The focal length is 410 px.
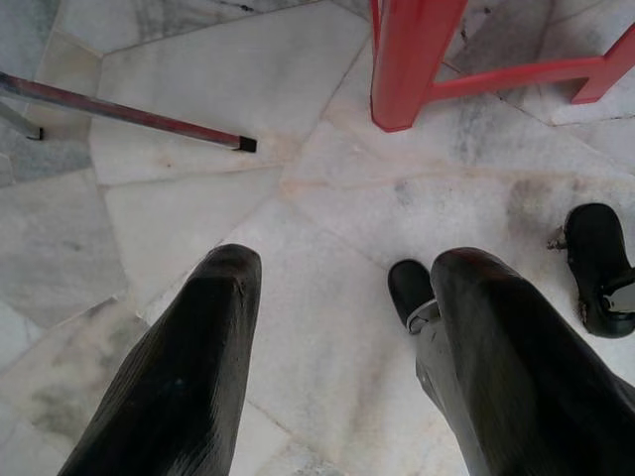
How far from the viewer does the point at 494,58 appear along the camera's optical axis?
62.1 centimetres

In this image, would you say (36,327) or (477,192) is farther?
(36,327)

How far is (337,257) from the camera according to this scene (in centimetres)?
65.8

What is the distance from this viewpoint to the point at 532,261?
62.4 centimetres

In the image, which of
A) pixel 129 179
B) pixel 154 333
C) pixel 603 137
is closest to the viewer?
pixel 154 333

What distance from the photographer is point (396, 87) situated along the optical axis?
493 mm

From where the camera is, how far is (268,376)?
67.6cm

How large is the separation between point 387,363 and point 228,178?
0.400 metres

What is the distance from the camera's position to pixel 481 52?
0.622m

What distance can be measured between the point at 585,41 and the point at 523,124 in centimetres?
14.8

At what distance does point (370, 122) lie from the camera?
64.7cm

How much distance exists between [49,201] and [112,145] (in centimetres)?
16.3

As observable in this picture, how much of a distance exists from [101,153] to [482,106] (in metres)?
0.649

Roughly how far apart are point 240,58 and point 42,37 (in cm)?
38.3

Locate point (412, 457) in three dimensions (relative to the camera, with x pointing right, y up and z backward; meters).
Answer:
(0.142, -0.350, -0.643)

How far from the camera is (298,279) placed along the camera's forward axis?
2.189 feet

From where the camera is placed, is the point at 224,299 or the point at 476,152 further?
the point at 476,152

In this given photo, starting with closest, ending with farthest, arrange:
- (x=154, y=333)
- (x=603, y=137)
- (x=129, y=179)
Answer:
(x=154, y=333), (x=603, y=137), (x=129, y=179)

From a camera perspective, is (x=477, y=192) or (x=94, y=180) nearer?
(x=477, y=192)

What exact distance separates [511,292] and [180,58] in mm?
748

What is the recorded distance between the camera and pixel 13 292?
0.752m

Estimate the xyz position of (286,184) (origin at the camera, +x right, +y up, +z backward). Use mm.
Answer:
(-60, 87, -667)

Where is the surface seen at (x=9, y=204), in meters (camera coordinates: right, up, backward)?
(-0.583, 0.062, -0.746)
